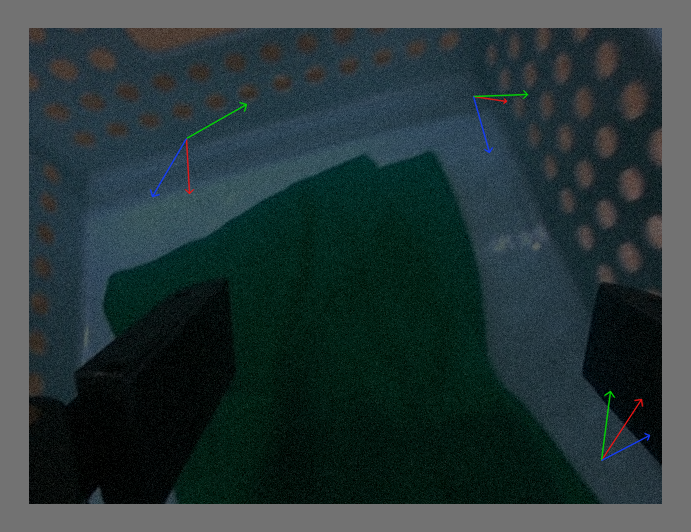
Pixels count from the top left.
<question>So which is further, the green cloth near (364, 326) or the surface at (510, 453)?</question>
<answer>Probably the green cloth near (364, 326).</answer>
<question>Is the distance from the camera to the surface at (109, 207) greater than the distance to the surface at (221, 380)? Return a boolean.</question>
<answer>True</answer>
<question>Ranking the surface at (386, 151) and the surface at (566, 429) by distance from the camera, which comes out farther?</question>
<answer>The surface at (386, 151), I'd say.</answer>
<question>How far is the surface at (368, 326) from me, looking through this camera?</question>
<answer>I'd estimate 6.2 inches.</answer>
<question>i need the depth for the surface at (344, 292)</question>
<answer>Around 6.5 inches.</answer>
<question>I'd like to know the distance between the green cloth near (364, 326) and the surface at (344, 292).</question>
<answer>It comes to 0.6 inches.</answer>
